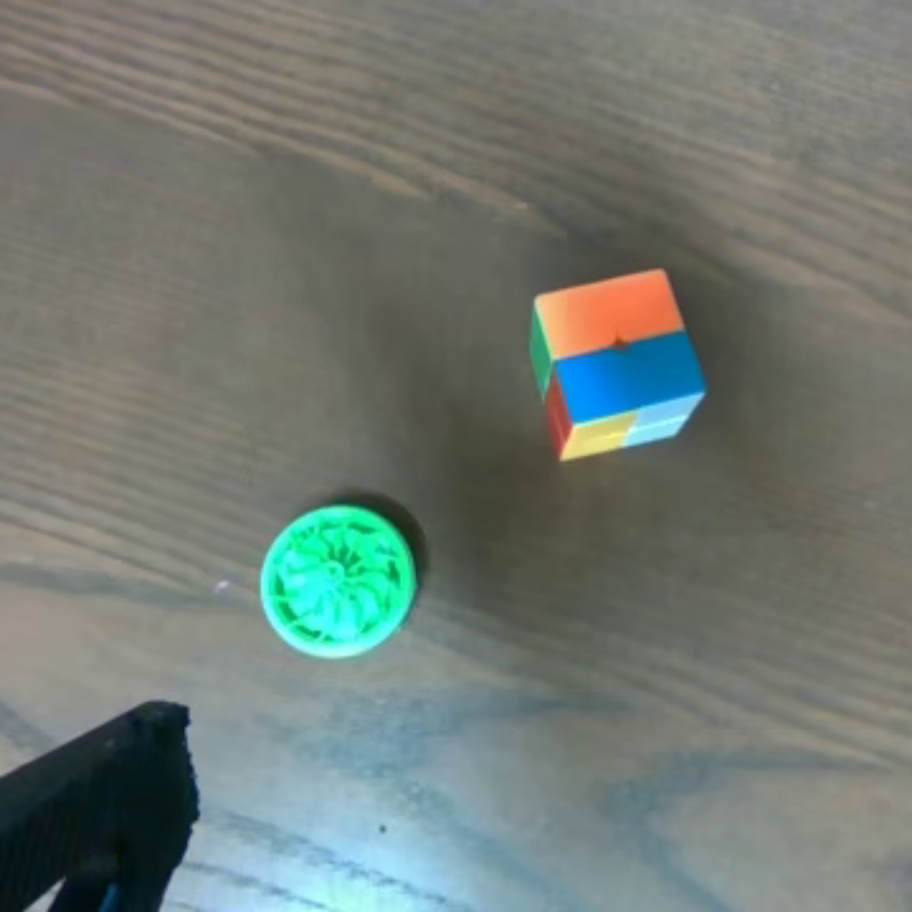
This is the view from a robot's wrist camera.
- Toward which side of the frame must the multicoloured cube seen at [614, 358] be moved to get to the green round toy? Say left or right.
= left
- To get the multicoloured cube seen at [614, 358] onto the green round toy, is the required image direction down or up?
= down
